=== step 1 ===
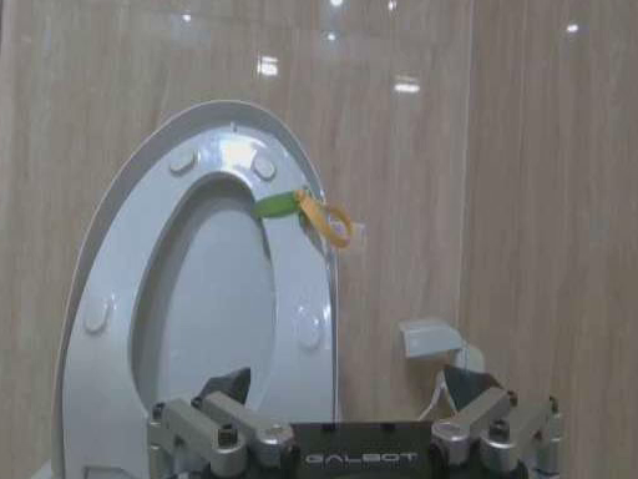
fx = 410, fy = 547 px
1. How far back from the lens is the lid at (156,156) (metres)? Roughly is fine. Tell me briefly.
Looks like 0.67 m.
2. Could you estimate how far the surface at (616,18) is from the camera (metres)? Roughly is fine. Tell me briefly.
It's 0.48 m away.
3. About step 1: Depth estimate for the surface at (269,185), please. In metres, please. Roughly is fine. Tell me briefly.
Depth: 0.62 m.
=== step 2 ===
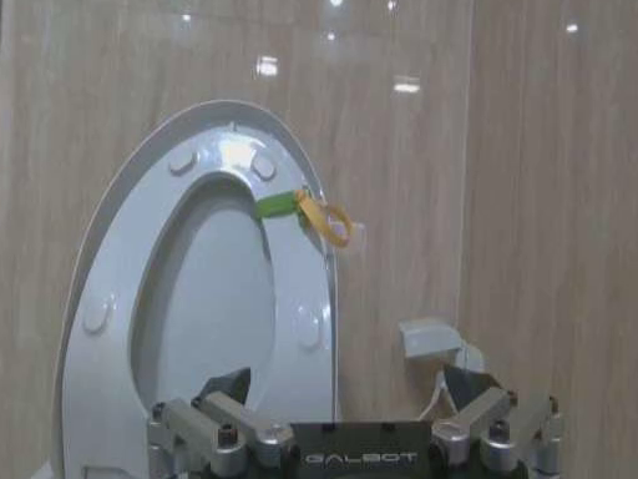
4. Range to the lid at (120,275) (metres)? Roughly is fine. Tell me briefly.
Roughly 0.58 m from the viewpoint.
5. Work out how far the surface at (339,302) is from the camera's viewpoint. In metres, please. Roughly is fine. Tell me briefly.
Around 0.88 m.
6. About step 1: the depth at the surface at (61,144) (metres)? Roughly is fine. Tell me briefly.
Roughly 0.92 m.
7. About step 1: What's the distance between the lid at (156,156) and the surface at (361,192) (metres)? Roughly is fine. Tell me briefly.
Approximately 0.43 m.
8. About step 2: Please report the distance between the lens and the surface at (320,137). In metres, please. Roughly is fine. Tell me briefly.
Somewhere near 0.92 m.
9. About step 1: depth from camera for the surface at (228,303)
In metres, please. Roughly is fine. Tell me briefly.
0.62 m or so.
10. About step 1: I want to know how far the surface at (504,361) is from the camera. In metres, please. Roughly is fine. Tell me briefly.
Close to 0.71 m.
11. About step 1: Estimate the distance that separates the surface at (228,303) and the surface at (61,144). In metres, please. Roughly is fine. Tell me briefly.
About 0.58 m apart.
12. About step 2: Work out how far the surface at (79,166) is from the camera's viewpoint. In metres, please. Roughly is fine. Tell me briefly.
It's about 0.91 m away.
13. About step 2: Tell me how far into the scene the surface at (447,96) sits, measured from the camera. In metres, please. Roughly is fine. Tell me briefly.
Somewhere near 0.92 m.
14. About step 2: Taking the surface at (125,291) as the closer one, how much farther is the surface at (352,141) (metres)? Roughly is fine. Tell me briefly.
That's about 0.34 m.
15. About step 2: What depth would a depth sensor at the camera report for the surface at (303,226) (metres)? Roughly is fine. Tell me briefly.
I'd estimate 0.59 m.
